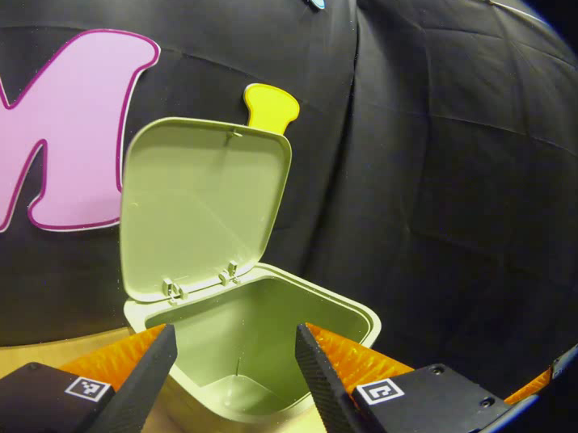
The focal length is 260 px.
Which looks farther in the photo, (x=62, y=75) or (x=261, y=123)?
(x=261, y=123)

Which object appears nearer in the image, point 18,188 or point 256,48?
point 18,188

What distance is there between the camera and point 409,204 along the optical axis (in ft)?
2.35

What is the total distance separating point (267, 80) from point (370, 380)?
0.51 m

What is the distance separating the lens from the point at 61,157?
8.00 inches

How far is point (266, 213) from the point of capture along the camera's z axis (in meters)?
0.30

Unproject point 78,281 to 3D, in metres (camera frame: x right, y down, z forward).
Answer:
(-0.297, 0.111, 0.271)

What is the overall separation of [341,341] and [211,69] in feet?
1.35

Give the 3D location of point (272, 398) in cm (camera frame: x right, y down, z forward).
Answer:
(-0.6, 36.5, 35.3)

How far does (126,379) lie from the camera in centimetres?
6.8

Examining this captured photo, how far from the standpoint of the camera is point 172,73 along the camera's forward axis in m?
0.28

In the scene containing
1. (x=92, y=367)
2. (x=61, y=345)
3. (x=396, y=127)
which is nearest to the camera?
(x=92, y=367)

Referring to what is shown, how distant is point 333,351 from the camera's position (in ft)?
0.37

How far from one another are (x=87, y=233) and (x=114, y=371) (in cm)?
28.0

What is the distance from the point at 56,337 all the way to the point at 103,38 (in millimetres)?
529

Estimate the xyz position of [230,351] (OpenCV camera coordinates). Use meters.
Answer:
(-0.084, 0.251, 0.365)

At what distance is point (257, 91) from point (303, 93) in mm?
158

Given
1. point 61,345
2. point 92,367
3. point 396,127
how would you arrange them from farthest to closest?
point 396,127, point 61,345, point 92,367

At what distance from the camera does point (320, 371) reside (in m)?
0.10

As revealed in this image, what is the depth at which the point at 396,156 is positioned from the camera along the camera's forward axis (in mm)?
712

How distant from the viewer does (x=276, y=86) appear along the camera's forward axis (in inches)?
17.76

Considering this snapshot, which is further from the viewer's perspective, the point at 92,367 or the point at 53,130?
the point at 53,130

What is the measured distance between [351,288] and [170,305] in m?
0.68
